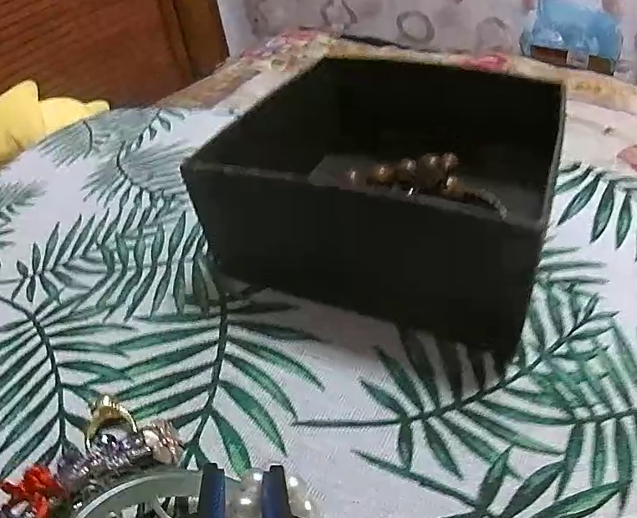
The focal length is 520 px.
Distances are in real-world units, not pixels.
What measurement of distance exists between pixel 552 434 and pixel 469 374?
0.035 m

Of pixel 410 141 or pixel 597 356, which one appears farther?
pixel 410 141

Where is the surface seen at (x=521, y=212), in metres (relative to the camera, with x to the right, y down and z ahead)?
(0.097, -0.025, 0.233)

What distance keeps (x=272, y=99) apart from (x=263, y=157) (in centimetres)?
2.8

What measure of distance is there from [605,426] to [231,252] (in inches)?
6.04

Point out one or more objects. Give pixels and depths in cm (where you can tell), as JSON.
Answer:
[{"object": "bangle", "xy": [112, 501]}, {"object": "box", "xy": [379, 227], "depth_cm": 16.1}]

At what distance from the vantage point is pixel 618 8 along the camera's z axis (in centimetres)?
150.5

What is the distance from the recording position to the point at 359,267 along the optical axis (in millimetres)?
176

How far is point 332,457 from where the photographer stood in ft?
0.486

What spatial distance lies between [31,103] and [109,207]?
0.493 meters

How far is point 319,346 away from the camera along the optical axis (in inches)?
7.24

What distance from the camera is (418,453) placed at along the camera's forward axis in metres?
0.146

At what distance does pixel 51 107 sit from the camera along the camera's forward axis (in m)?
0.665

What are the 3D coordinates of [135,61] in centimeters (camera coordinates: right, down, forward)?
(-43.5, -51.5, 117.9)

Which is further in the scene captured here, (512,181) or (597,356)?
(512,181)

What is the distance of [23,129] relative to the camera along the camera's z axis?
0.612 metres

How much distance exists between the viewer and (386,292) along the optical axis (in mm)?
178

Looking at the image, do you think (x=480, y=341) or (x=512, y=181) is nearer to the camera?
(x=480, y=341)
